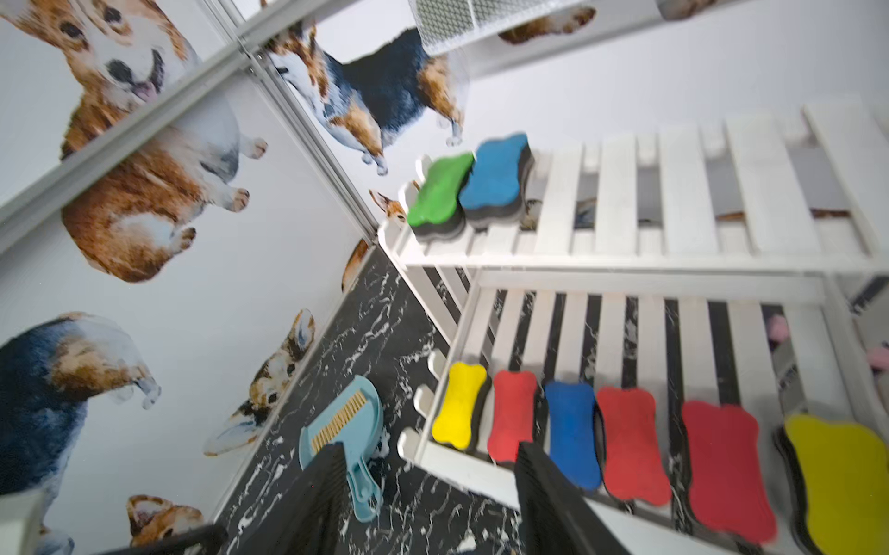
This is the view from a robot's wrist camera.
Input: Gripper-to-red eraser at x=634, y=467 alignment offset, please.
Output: 13.5cm to the right and 10.9cm down should do it.
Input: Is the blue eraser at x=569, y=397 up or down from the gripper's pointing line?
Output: In the gripper frame, the vertical direction toward the blue eraser at x=569, y=397 is down.
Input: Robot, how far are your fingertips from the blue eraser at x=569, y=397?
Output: 19.0cm, roughly.
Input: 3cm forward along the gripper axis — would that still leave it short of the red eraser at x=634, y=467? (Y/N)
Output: Y.
